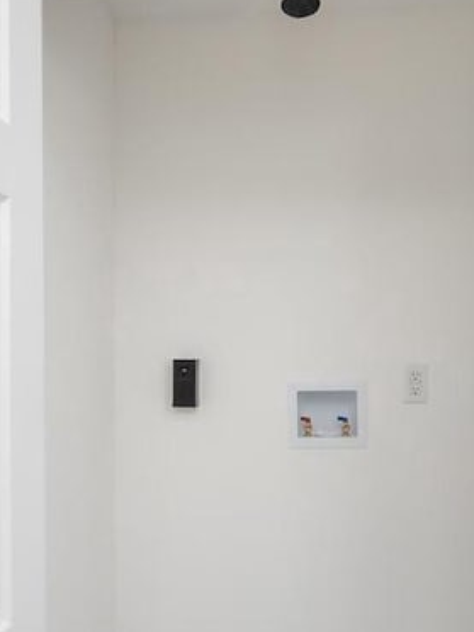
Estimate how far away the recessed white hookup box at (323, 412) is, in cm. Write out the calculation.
Edges: (291, 415), (364, 415)
Real size ~ 22.5 cm
Size in pixels = 364 - 291 = 73 px
Focal length ~ 800 px
Distance from the camera = focal length * real size / size in pixels = 800 * 22.5 / 73 = 246.6 cm
